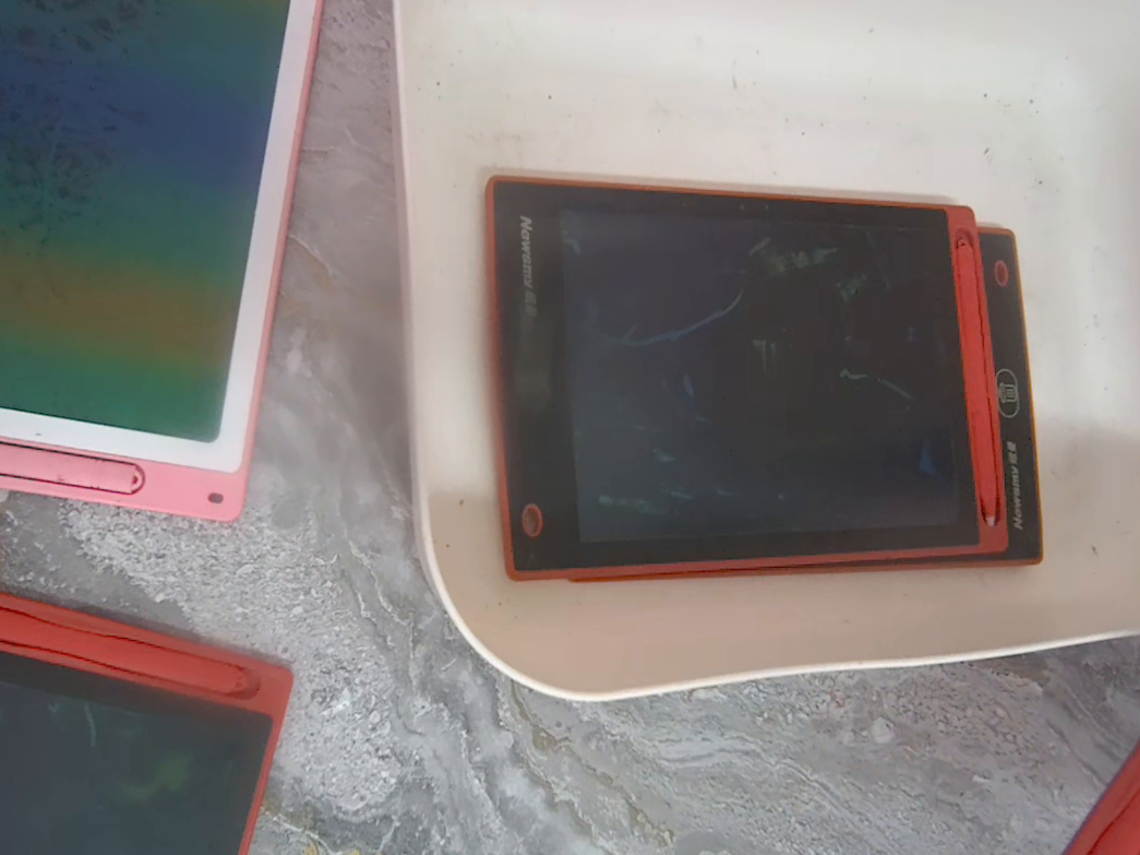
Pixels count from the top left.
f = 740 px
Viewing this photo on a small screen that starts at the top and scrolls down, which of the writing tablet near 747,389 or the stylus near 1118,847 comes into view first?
the writing tablet
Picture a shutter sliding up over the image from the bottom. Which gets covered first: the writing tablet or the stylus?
the stylus
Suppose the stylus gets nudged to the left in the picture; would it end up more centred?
yes
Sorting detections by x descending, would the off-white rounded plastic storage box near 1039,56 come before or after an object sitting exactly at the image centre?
before
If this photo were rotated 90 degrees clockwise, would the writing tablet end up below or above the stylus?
above
